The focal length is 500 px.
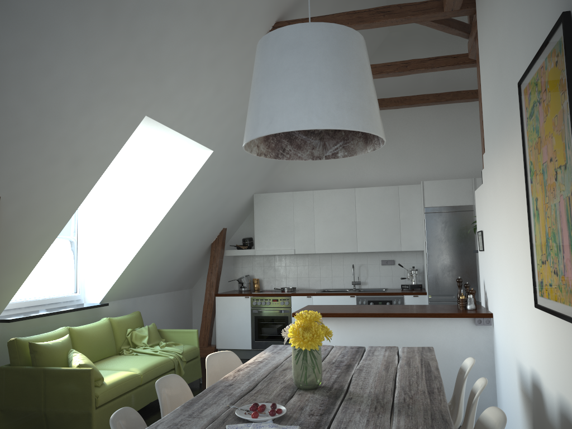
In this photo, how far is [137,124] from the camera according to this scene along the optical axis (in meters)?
3.99

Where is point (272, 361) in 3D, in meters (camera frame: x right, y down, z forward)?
(-0.08, 0.90, 3.02)

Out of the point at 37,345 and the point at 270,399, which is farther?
the point at 37,345

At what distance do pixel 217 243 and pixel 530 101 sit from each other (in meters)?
5.42

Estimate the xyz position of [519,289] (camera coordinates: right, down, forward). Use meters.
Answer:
(1.41, 0.45, 2.99)

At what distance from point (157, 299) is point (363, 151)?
501cm

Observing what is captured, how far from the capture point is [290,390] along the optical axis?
2361 mm

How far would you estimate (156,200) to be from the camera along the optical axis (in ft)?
18.1

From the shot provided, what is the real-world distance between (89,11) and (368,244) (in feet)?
16.0

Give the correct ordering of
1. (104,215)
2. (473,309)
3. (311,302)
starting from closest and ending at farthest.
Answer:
(473,309), (104,215), (311,302)

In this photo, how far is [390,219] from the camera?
22.5 ft

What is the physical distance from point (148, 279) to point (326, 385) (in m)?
4.33

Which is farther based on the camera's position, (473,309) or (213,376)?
(473,309)

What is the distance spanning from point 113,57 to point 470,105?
5.45 meters

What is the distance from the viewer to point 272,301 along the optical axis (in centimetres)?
688

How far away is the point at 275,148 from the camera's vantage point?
271cm

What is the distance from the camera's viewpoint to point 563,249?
6.63ft

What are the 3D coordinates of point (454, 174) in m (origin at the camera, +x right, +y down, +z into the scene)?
(2.43, -0.58, 7.13)

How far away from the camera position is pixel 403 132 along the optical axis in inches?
290

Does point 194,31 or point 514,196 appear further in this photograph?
point 194,31

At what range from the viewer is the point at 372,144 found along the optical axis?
257 cm

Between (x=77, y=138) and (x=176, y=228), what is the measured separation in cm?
252

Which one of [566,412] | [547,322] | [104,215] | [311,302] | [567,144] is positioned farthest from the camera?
[311,302]
